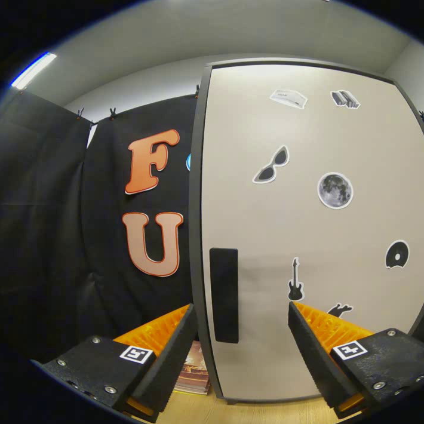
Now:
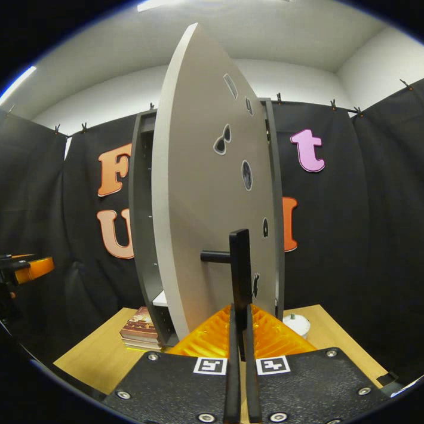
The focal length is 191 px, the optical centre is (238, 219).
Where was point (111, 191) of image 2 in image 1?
[143, 189]
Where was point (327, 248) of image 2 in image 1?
hidden
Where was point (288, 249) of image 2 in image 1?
hidden
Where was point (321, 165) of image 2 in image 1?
hidden
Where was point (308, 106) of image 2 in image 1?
hidden
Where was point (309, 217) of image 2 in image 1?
hidden
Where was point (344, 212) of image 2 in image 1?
hidden
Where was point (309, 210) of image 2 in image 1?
hidden
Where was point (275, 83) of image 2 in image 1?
hidden
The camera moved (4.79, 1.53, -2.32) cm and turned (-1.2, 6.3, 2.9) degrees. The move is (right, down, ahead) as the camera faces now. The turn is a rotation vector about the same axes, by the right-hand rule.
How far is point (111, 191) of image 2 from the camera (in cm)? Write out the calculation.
Match in image 1: (143, 189)
Lens distortion: too large to triangulate
Estimated depth ~ 40.0 cm
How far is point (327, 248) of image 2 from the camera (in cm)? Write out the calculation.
Match in image 1: hidden, so can't triangulate
Estimated depth ~ 41.6 cm
